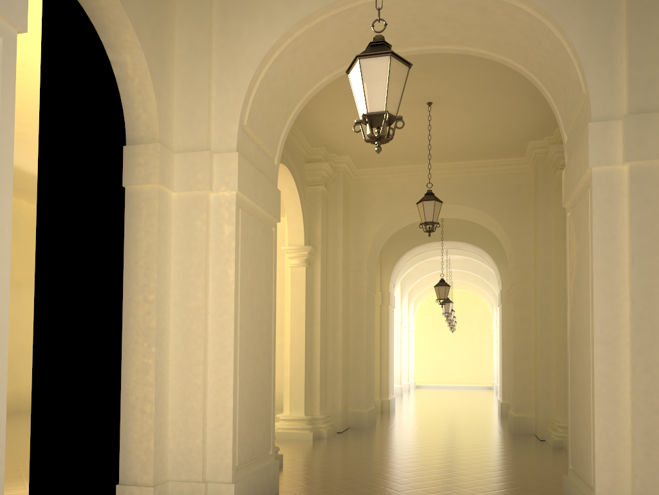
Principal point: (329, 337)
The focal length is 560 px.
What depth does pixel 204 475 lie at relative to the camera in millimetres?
6077

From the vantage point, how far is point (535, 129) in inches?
465

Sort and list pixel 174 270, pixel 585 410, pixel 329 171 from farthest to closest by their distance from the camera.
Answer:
pixel 329 171 → pixel 174 270 → pixel 585 410

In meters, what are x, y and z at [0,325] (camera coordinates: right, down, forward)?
(-1.76, -0.07, 3.03)

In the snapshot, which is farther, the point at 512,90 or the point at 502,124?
the point at 502,124

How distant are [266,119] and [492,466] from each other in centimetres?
636

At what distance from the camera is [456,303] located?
3999 cm

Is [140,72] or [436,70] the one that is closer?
[140,72]

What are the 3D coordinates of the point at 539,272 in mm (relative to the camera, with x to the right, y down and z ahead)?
(4662, -1431, 12505)

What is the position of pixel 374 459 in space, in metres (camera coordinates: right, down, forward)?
(0.79, 2.14, 9.91)

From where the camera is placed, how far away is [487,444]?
463 inches

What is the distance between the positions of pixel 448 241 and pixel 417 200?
180 inches

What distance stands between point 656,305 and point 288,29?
466 centimetres

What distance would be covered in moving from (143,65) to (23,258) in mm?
14505

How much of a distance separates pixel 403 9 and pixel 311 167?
6739 mm

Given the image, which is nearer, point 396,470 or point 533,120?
point 396,470

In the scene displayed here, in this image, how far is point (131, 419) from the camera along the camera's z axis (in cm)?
590

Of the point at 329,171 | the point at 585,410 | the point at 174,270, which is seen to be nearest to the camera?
the point at 585,410

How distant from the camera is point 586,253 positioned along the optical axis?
556 centimetres

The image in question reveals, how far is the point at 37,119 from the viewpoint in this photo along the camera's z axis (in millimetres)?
11761

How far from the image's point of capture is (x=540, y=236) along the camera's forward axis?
12.5 metres

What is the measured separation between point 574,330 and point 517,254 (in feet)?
25.8

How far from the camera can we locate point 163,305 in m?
6.03
